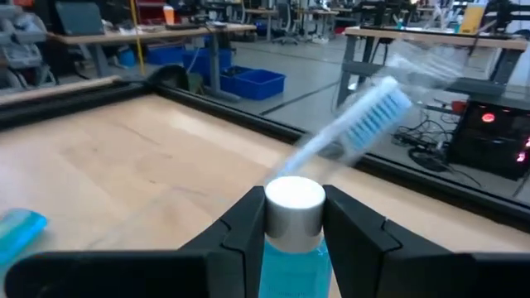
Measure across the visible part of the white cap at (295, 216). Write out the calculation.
True size ≈ 2.7 cm
Opposite edges: (295, 176), (295, 252)
Apparent size = 252 - 176 = 76 px
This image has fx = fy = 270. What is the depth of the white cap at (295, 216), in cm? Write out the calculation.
Distance from the camera = focal length · true size / apparent size = 270 · 2.7 / 76 = 9.6 cm
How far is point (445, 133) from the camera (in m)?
2.135
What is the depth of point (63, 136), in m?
0.365
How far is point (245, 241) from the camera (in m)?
0.062
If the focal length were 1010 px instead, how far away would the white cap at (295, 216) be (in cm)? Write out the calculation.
Distance from the camera = focal length · true size / apparent size = 1010 · 2.7 / 76 = 35.9 cm
